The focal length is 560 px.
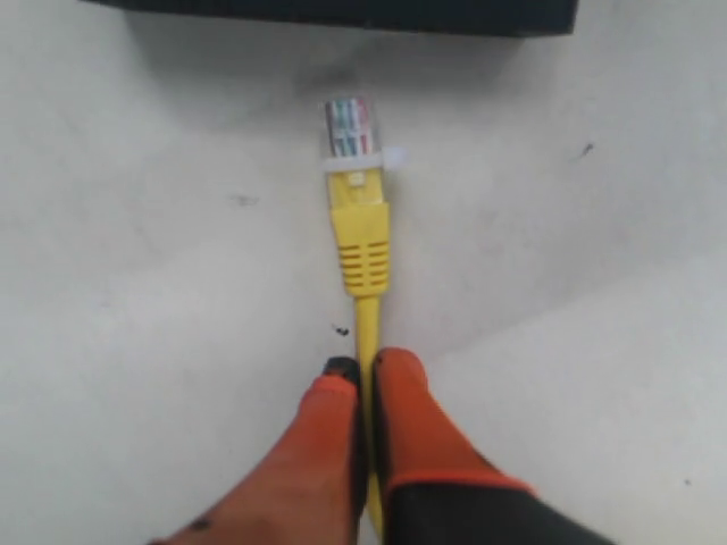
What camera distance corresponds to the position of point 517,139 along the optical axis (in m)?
0.132

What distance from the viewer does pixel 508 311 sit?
145mm

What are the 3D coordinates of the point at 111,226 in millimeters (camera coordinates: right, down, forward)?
(-59, -6, 134)

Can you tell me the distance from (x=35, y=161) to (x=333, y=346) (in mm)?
82

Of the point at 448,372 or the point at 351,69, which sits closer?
the point at 351,69

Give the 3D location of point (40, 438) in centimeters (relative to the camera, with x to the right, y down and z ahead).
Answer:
(-8.5, 4.9, 15.0)

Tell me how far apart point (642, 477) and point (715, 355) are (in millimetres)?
41

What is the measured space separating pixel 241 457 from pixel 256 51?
10.5 centimetres

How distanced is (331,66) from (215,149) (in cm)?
3.3

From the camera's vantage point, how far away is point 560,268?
0.468ft

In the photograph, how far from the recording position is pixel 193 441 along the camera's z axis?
152 millimetres

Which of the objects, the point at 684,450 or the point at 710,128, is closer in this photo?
the point at 710,128

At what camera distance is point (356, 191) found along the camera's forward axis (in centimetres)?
11.2

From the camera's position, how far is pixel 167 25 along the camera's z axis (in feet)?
0.396

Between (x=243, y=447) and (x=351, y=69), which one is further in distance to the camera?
(x=243, y=447)

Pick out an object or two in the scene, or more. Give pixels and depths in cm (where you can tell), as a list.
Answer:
- cable [361, 251]
- box [342, 13]
- plug [350, 130]: 11.0 cm

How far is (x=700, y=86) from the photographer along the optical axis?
131 millimetres

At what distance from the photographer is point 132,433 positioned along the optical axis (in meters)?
0.150
